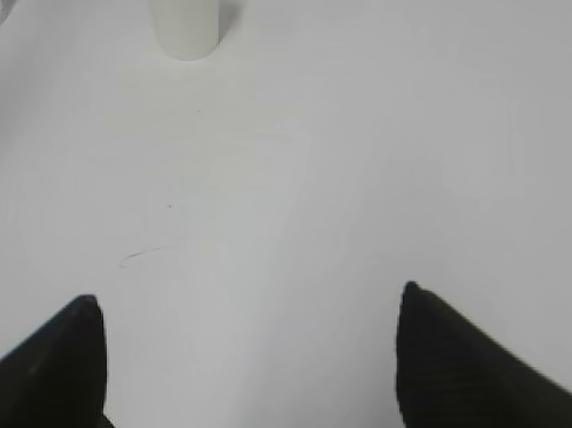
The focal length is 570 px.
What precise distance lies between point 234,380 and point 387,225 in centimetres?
15.0

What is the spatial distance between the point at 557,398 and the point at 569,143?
41.7 centimetres

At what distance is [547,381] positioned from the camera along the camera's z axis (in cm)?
8.8

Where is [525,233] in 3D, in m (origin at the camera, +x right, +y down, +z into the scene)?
(0.162, 0.014, 0.403)

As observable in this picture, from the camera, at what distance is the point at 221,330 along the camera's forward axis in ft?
1.163

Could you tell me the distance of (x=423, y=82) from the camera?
1.598ft

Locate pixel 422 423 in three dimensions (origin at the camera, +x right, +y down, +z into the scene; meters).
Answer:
(0.025, 0.039, 0.109)

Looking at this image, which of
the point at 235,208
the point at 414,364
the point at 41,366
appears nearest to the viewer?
the point at 41,366

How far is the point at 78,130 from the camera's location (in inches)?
17.48

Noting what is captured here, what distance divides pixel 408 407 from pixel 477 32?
480mm

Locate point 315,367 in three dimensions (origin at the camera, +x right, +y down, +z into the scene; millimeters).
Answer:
(17, 91, 343)

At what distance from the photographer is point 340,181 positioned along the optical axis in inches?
16.72

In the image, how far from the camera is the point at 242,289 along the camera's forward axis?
0.371 meters

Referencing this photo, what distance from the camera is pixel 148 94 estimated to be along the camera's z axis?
1.541 ft

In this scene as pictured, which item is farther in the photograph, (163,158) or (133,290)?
(163,158)

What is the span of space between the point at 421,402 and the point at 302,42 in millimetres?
445

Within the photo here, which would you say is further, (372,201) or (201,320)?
(372,201)

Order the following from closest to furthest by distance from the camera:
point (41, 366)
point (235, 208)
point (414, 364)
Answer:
1. point (41, 366)
2. point (414, 364)
3. point (235, 208)

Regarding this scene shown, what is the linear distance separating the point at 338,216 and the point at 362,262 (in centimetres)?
3.9

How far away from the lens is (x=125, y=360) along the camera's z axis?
0.341 m

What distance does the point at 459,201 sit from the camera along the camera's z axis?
41.8 centimetres

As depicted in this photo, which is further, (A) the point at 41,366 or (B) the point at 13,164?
(B) the point at 13,164

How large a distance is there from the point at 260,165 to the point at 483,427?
355 mm
